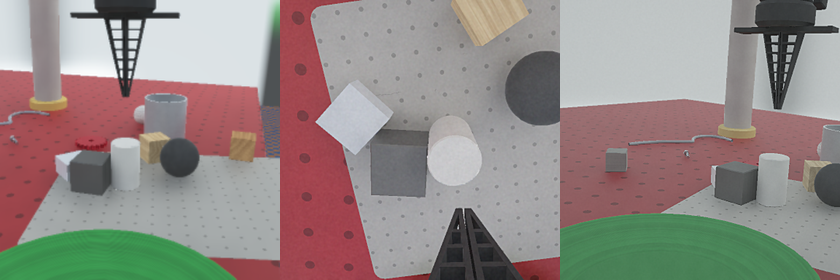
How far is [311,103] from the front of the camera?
26.0 cm

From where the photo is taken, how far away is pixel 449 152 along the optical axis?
201 millimetres

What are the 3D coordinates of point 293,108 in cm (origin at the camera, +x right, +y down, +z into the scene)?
(-10.9, -2.7, 26.2)

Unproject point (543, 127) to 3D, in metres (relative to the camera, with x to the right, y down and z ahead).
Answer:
(0.112, -0.012, 0.255)

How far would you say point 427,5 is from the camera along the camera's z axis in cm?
23.0

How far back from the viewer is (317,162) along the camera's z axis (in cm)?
27.7

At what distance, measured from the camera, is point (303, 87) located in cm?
25.6

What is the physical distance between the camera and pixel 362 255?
307mm

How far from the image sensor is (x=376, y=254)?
12.03 inches

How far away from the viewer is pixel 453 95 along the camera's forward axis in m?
0.251

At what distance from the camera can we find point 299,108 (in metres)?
0.262
